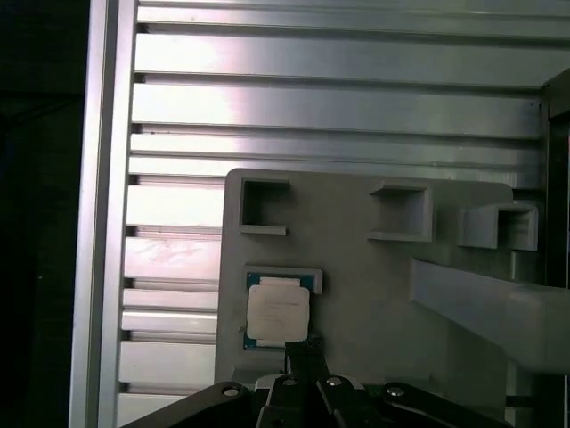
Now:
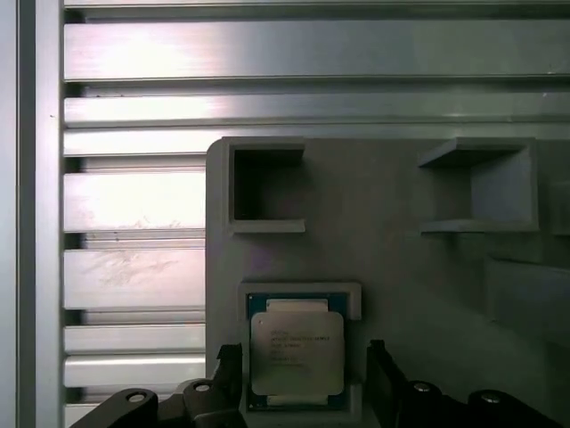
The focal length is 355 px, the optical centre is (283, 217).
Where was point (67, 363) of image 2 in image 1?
[124, 313]
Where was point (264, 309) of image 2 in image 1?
[258, 283]
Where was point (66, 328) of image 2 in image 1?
[124, 290]
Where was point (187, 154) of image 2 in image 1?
[212, 176]
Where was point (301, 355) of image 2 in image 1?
[280, 314]
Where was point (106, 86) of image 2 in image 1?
[159, 127]
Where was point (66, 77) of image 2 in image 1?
[133, 119]
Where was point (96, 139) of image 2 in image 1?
[151, 163]
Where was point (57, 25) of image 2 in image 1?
[128, 84]
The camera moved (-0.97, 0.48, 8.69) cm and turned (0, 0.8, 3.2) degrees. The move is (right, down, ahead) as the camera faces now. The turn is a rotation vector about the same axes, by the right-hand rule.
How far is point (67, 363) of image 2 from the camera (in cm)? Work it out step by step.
Same point in image 1: (124, 313)
Lens distortion: small
Corrected for the turn = (124, 313) rotated by (0, -0.8, -3.2) degrees = (124, 323)
Parallax in x = 124 - 67 = 57 px
Pixels from centre = 124 - 283 = -159 px
Depth = (focal length * move right - pixels from centre * move ahead) / parallax = (355 * (-0.97) - (-159) * 8.69) / 57 = (-344.35 - (-1381.71)) / 57 = 1037.36 / 57 = 18.2 cm
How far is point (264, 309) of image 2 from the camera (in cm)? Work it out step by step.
Same point in image 1: (258, 283)
Lens distortion: small
Corrected for the turn = (258, 283) rotated by (0, -0.8, -3.2) degrees = (257, 284)
Parallax in y = 284 - 309 = -25 px
Pixels from centre = 284 - 217 = 67 px
Depth = (focal length * move down - pixels from centre * move ahead) / parallax = (355 * 0.48 - 67 * 8.69) / (-25) = (170.4 - 582.23) / (-25) = -411.83 / (-25) = 16.5 cm
